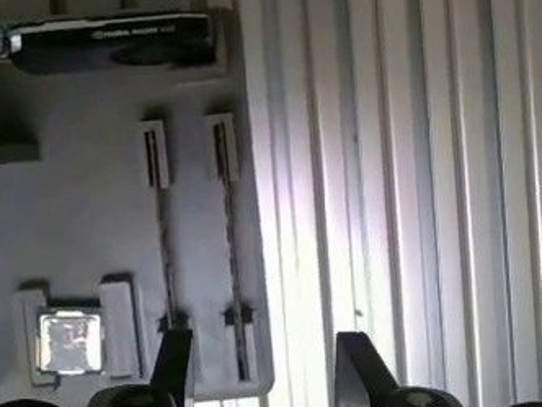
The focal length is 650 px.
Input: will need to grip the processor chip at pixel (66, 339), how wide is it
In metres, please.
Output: around 0.035 m
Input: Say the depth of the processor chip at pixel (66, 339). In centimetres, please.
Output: around 34.6 cm
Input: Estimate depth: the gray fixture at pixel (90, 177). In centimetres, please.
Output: around 35.4 cm
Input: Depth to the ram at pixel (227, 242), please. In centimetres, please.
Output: around 35.5 cm
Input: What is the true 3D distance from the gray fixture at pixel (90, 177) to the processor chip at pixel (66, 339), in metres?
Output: around 0.088 m
